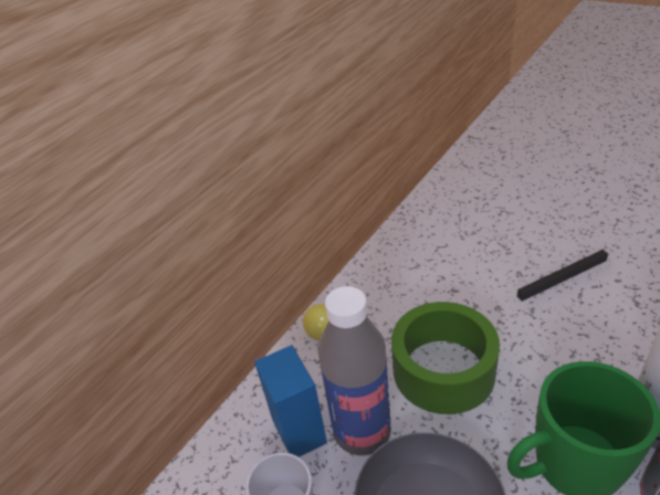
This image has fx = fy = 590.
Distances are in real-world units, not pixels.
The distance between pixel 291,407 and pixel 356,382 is 0.065 meters.
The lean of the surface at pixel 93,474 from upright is 0 deg.
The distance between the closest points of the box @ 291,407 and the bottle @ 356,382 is 0.008 meters.
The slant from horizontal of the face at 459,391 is 90 deg.
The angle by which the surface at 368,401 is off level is 90 deg.
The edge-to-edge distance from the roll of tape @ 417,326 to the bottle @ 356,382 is 0.026 meters.
